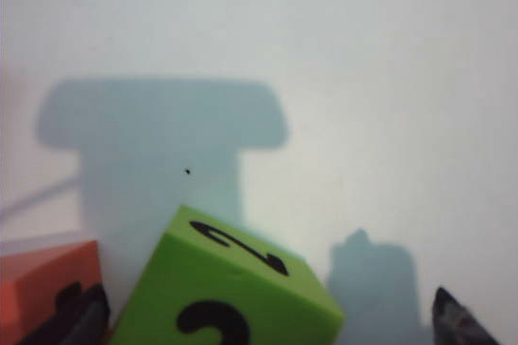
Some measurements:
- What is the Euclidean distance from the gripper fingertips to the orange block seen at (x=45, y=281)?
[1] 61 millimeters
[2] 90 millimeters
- 1
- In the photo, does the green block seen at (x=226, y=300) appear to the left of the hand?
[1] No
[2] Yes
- 2
